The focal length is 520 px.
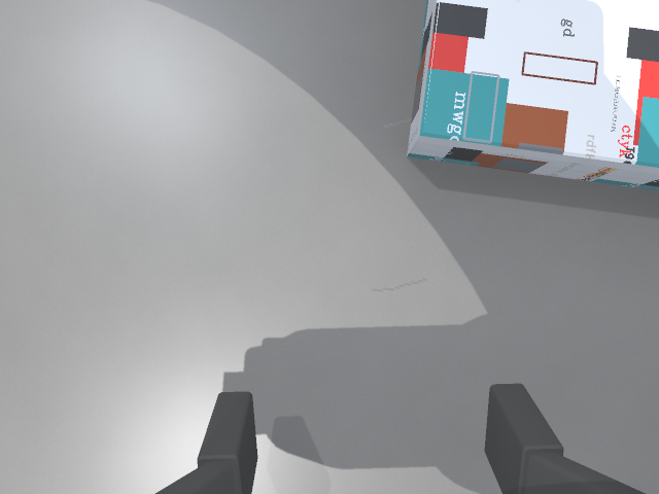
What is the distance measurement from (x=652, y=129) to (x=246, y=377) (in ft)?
0.458

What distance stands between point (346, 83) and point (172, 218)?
0.072m

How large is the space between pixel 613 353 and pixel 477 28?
0.109 m

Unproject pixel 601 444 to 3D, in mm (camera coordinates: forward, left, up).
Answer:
(163, -86, -62)

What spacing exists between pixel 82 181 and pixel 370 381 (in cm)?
11.4

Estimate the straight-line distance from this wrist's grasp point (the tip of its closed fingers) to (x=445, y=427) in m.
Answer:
0.038

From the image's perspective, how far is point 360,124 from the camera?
0.559 ft

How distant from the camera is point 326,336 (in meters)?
0.166

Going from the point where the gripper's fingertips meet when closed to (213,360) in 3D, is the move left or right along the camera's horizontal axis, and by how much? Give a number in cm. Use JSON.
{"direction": "left", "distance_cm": 4.8}

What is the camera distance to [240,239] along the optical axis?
0.168 meters

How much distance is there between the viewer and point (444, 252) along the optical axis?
0.168 metres

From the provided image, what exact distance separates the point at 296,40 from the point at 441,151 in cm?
6.2

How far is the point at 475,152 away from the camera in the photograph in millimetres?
154

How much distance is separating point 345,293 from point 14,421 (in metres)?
0.113

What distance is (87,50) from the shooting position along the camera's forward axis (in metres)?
0.172

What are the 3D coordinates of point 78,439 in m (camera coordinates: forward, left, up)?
(0.164, 0.080, -0.061)

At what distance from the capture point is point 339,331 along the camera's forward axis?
166 millimetres

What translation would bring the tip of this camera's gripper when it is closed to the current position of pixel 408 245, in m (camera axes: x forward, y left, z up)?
(0.029, -0.014, 0.048)

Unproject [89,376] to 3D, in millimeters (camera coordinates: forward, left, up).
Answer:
(165, 77, -41)

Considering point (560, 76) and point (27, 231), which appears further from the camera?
point (27, 231)

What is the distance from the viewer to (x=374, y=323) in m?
0.166

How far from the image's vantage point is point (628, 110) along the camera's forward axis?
14.4cm
